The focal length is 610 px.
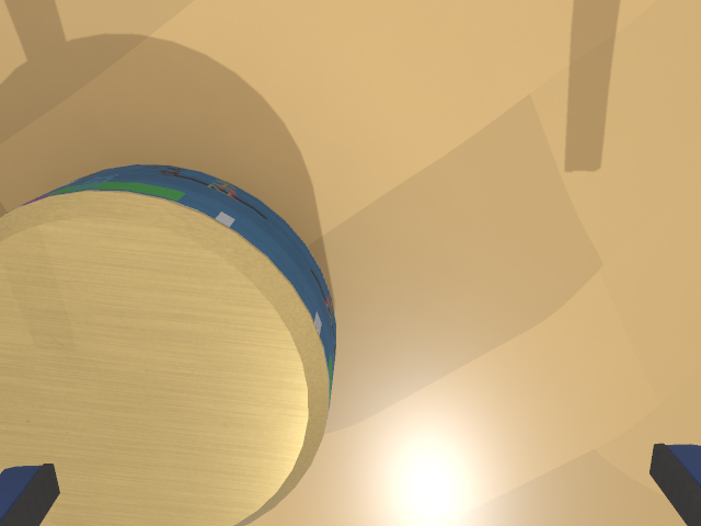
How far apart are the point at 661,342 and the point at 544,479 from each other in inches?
1.96

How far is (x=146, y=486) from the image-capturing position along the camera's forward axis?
5.23 inches

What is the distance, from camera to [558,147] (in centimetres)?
14.0

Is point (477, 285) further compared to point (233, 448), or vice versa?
point (477, 285)

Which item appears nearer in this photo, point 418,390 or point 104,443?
point 104,443

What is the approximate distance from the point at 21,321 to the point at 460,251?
0.318ft

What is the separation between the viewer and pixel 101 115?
0.461 ft

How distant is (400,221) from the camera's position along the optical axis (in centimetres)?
14.7

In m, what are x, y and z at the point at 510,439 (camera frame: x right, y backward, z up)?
(0.044, -0.167, -0.048)

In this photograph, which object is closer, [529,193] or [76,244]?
[76,244]

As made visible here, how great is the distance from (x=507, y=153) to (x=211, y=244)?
7.1 cm

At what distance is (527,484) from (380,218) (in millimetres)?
88

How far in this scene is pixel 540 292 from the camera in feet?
0.499

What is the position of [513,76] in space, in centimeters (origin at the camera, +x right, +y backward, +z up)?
(3.6, -13.5, 4.1)

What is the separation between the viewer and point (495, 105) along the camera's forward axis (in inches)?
5.40

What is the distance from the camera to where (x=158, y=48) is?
135 mm

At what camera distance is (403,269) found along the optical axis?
15.1 centimetres

